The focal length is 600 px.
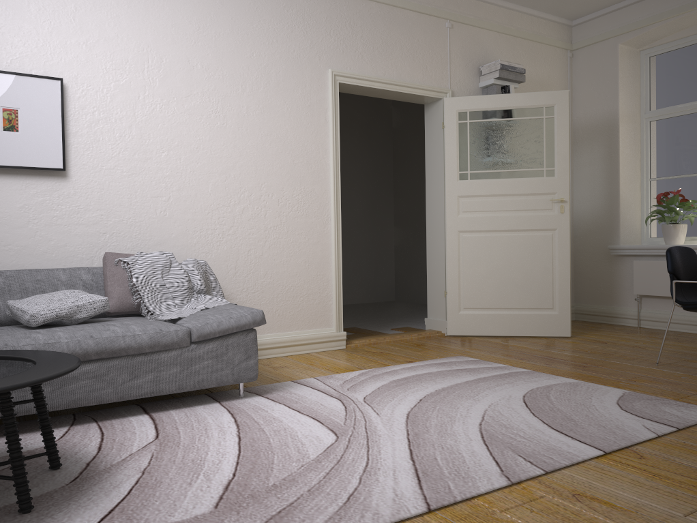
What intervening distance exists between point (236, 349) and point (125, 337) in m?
0.58

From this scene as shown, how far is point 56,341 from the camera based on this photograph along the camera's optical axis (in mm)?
2866

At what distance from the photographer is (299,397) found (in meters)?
3.36

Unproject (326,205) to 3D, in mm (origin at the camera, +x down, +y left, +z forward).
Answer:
(-451, 178, 4886)

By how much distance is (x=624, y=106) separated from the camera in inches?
236

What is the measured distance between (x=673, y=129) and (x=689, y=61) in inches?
25.7

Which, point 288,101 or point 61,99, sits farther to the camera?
point 288,101

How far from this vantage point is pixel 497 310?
5.39 m

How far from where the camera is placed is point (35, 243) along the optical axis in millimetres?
3828

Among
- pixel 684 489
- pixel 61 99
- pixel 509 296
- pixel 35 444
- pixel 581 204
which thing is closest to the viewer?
pixel 684 489

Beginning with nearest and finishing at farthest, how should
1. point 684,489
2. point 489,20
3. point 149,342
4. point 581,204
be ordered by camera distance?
point 684,489 → point 149,342 → point 489,20 → point 581,204

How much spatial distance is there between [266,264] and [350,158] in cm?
462

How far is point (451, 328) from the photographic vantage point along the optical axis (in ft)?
18.0

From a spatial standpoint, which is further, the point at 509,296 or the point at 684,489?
the point at 509,296

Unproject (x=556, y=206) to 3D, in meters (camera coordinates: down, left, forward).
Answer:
(-0.48, -1.83, 5.24)

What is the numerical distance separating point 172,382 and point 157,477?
3.05 feet

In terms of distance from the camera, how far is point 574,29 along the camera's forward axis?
640cm

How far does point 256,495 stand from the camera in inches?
80.2

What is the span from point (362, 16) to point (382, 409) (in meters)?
3.43

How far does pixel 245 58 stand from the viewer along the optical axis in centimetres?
452

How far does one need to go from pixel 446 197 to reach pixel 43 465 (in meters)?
3.94

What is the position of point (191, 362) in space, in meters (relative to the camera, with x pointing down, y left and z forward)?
(0.52, 0.81, 3.17)

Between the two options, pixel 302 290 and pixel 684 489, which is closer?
pixel 684 489
